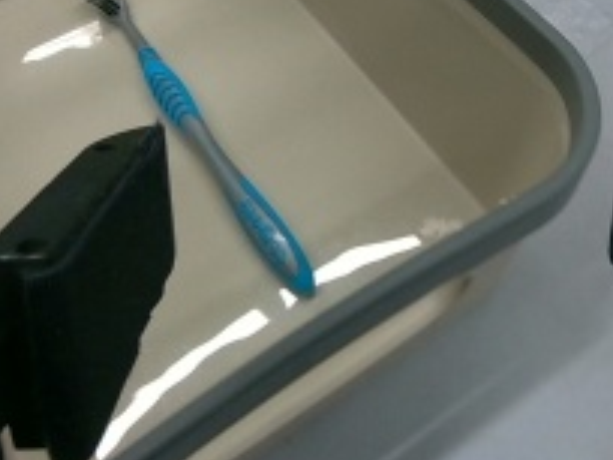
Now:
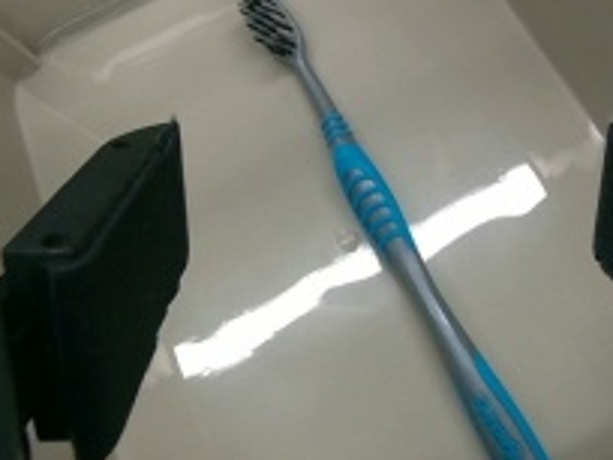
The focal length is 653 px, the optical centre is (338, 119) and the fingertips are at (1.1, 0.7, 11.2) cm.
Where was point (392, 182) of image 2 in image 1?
[190, 88]
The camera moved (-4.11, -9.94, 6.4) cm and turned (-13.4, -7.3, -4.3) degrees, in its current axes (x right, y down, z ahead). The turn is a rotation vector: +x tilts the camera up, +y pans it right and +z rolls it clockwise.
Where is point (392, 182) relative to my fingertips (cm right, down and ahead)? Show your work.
In image 1: (190, 88)
Lens distortion: small
Corrected for the turn = (190, 88) rotated by (13.4, 7.3, 4.3) degrees = (280, -76)
Shift in y = -76 − 182 = -258 px
Pixels from centre = -76 − 119 = -195 px
Depth = (focal length × move down − pixels from centre × move ahead) ÷ shift = (653 × (-9.94) − (-195) × 6.4) ÷ (-258) = (-6490.82 − (-1248)) ÷ (-258) = -5242.82 ÷ (-258) = 20.3 cm
Right of the camera = (x − centre x) × depth ÷ focal length = (392 − 338) × 20.3 ÷ 653 = 1.7 cm
Down from the camera = (y − centre y) × depth ÷ focal length = (182 − 119) × 20.3 ÷ 653 = 2.0 cm
From the fingertips = (right, down, depth) − fingertips = (1.7, 2.0, 20.3) − (1.1, 0.7, 11.2) = (0.6, 1.3, 9.1) cm
Would the fingertips close on that exact spot? no
